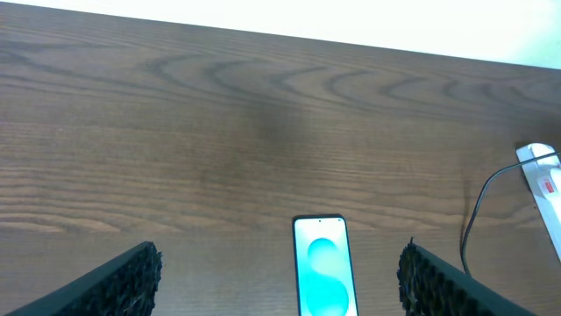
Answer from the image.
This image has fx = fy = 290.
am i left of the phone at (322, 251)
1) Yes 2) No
1)

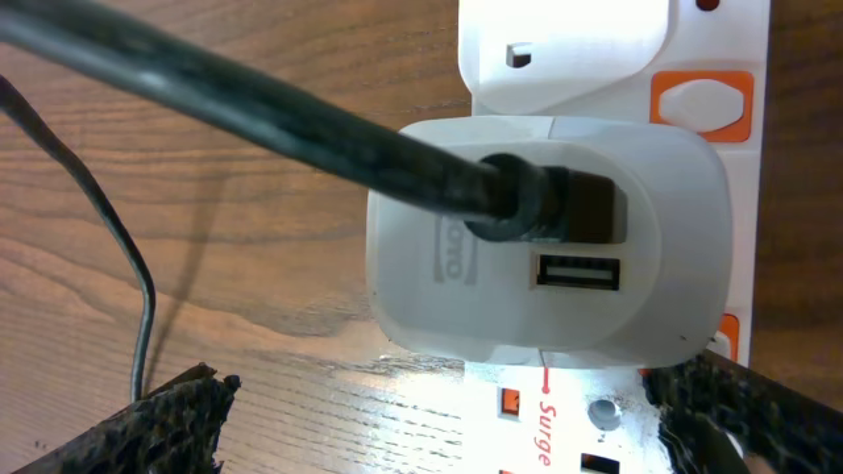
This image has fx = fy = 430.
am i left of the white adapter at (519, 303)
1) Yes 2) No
1)

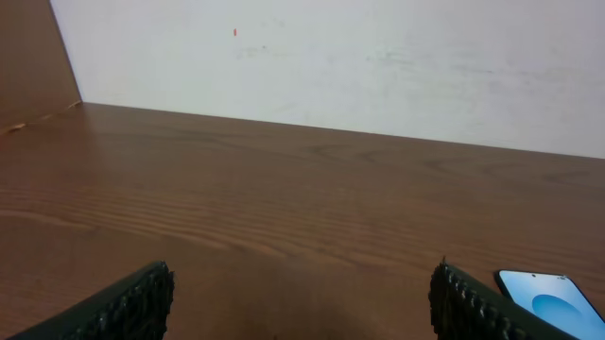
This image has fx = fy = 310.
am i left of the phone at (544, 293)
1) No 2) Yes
2)

